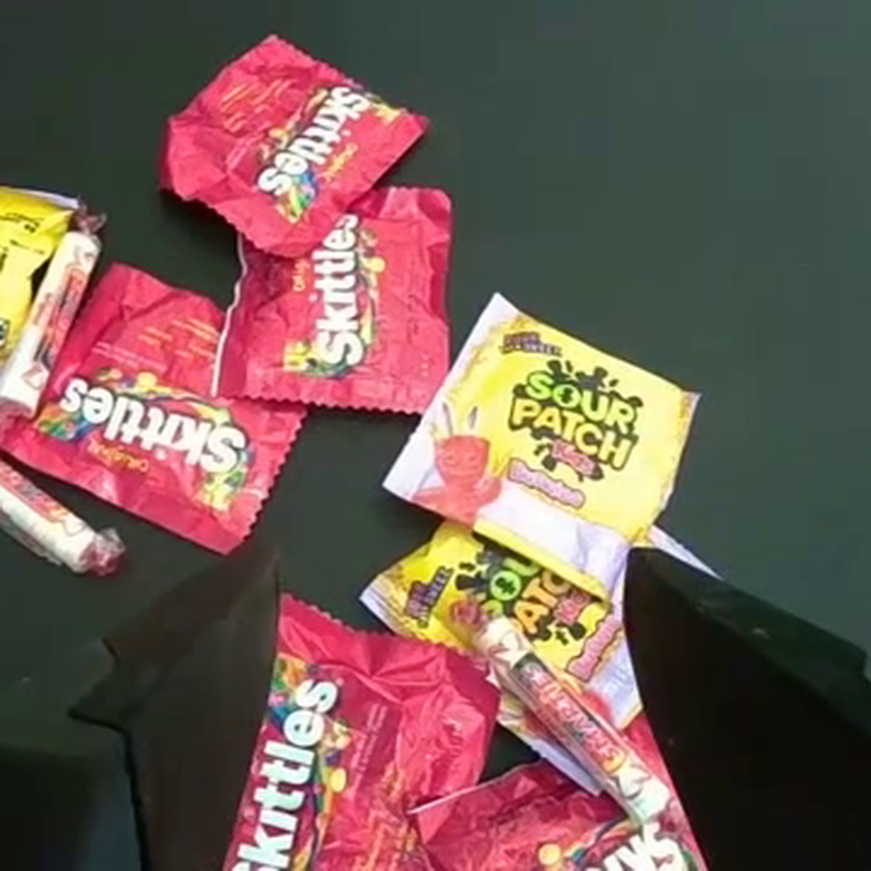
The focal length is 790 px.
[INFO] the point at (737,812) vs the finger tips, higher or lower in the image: lower
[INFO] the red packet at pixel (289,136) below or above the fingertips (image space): above
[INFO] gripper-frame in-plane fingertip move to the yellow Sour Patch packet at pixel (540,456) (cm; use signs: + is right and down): 3.3, 3.0
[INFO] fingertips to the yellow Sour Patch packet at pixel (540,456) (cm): 12.6
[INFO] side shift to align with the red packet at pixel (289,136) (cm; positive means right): -4.6
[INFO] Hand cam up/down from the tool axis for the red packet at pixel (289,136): up
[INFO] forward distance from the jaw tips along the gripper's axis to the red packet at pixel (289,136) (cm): 19.2
